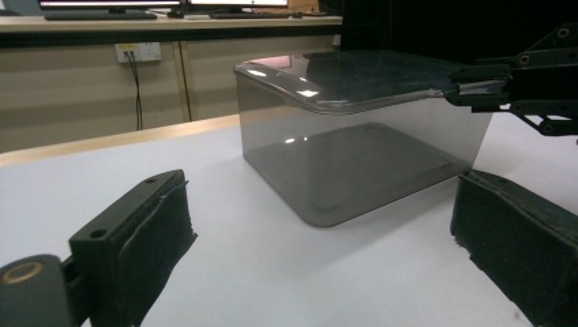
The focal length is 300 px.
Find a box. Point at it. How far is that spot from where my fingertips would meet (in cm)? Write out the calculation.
Where the fingertips would meet: at (316, 180), depth ≈ 11.2 cm
Box: at (356, 134), depth ≈ 20.6 cm
Forward = object depth - fingertip depth = 20.6 - 11.2 = 9.4 cm
Right of the fingertips ≈ 3.7 cm
Down from the fingertips ≈ -2.7 cm
Total distance = √(forward² + right² + down²) = √(9.4² + 3.7² + (-2.7)²) = 10.5 cm
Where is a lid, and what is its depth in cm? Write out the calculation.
Pixel: (344, 82)
Edges: (258, 83), (450, 83)
Span in the image = 450 - 258 = 192 px
Physical span ≈ 16.0 cm
Distance from the camera = focal length × physical span / span in the image = 300 × 16.0 / 192 = 25.0 cm
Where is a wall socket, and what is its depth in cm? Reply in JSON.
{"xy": [145, 51], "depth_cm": 124.0}
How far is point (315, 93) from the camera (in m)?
0.208
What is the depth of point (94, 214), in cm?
24.7
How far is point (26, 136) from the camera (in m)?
1.170
